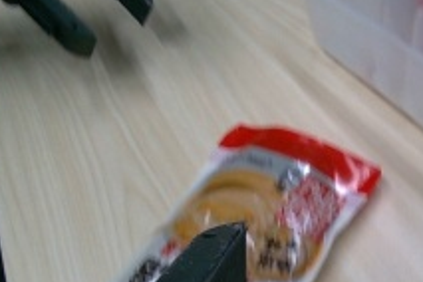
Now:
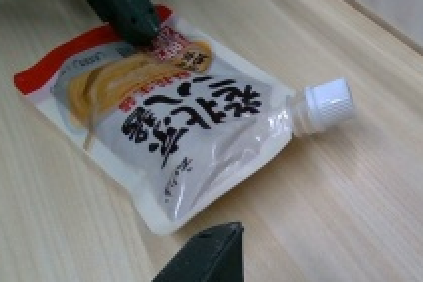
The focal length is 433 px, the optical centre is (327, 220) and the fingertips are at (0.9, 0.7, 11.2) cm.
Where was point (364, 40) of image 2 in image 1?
[387, 131]
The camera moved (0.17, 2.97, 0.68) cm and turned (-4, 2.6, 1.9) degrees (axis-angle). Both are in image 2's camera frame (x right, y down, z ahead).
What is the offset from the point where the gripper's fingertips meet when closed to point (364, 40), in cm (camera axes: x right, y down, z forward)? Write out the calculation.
Same point in image 1: (387, 131)
Lens distortion: small
Corrected for the turn = (387, 131) rotated by (4, -2.6, -1.9) degrees = (364, 98)
Shift in y = 98 - 40 = 58 px
Pixels from centre = 98 - 220 = -122 px
Depth = (focal length · move down - pixels from centre · move ahead) / shift = (433 · 2.97 - (-122) · 0.68) / 58 = (1286.01 - (-82.96)) / 58 = 1368.97 / 58 = 23.6 cm
Right of the camera = (x - centre x) · depth / focal length = (364 - 327) · 23.6 / 433 = 2.0 cm
Down from the camera = (y - centre y) · depth / focal length = (40 - 220) · 23.6 / 433 = -9.8 cm
Offset = (right, down, depth) - fingertips = (2.0, -9.8, 23.6) - (0.9, 0.7, 11.2) = (1.1, -10.5, 12.4) cm
If I closed now, would that point be between the fingertips? no
